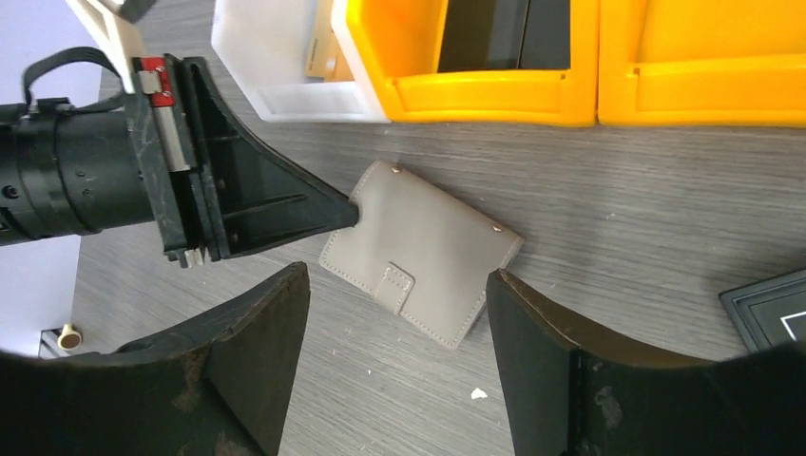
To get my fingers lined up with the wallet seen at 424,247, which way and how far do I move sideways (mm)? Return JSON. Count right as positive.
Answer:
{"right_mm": 14}
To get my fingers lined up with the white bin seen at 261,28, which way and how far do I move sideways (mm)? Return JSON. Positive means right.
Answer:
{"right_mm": -101}
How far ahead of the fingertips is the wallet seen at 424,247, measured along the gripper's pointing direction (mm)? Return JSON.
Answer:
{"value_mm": 67}
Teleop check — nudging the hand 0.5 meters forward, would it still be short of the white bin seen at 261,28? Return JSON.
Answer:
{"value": false}
